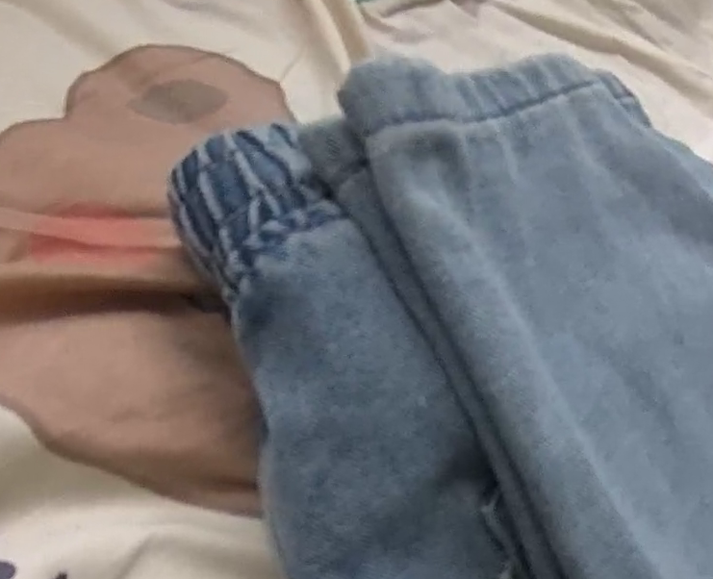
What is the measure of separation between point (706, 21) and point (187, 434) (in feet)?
1.595

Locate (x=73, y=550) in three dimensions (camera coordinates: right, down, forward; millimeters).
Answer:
(-64, 56, 145)

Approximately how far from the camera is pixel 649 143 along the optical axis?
9.54 inches

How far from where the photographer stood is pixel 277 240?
15.4 centimetres

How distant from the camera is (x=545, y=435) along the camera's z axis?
0.143m

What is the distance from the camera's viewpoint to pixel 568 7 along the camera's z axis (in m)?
0.395

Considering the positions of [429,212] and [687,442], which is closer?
[429,212]

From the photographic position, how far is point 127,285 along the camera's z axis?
0.605 feet

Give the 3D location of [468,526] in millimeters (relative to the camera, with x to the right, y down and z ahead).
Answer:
(25, 52, 152)

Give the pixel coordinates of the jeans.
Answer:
(567, 378)

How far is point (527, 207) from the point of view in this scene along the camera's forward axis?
0.634 ft

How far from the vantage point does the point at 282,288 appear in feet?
0.493

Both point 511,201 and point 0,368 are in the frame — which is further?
point 511,201

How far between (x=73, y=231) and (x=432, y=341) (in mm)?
109

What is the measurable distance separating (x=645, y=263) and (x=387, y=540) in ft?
0.432

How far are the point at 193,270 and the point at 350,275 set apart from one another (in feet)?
0.207

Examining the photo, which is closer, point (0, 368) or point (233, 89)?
point (0, 368)

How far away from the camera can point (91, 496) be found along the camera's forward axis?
6.05 inches
